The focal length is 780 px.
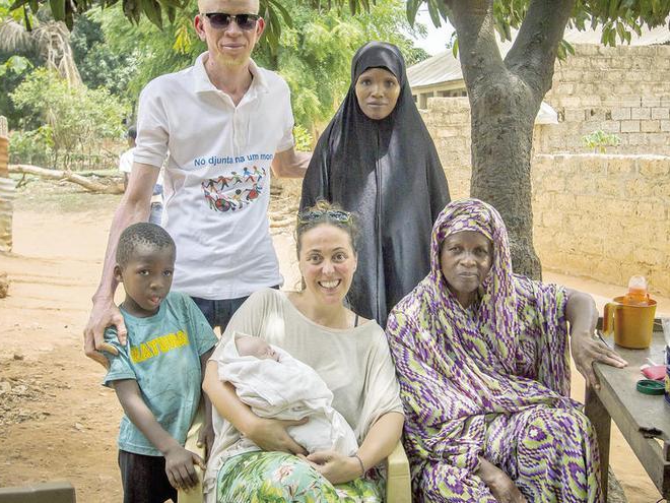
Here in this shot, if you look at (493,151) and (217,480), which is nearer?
(217,480)

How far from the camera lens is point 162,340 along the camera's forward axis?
258cm

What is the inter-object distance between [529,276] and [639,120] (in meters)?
10.1

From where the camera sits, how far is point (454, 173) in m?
11.9

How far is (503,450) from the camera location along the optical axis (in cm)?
255

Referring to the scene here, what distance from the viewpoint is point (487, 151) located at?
3917 mm

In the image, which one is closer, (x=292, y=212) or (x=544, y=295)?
(x=544, y=295)

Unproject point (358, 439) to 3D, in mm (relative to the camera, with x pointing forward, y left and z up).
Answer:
(2466, -76, -596)

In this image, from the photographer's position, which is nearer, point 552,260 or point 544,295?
point 544,295

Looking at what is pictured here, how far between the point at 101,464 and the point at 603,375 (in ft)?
9.12

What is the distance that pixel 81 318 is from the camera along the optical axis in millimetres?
7389

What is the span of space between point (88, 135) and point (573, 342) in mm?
23076

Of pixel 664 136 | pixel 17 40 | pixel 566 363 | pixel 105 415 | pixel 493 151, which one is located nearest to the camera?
pixel 566 363

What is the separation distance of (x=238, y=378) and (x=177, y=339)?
36 cm

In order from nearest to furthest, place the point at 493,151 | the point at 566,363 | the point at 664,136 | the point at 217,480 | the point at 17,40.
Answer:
1. the point at 217,480
2. the point at 566,363
3. the point at 493,151
4. the point at 664,136
5. the point at 17,40

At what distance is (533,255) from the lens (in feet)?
12.9

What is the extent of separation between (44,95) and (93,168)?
106 inches

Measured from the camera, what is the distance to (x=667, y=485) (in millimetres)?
1880

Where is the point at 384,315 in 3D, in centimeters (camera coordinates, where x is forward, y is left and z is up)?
(310, -20, -26)

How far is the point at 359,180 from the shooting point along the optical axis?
3.15 meters

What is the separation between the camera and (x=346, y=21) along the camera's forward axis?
16.6 metres

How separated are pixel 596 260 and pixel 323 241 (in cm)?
728

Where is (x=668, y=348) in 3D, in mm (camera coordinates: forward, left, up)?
(2165, -946, -274)
